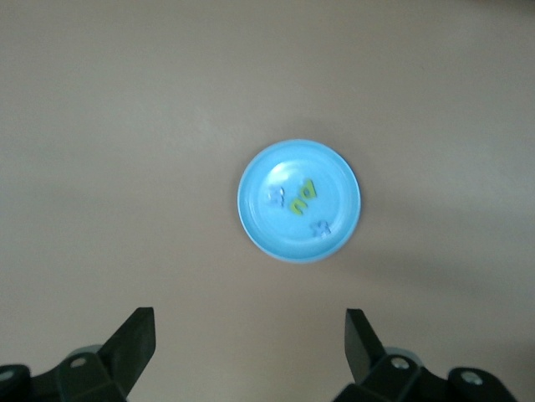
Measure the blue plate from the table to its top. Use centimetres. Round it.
I'd say 2cm.

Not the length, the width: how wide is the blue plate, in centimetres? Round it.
Probably around 20cm.

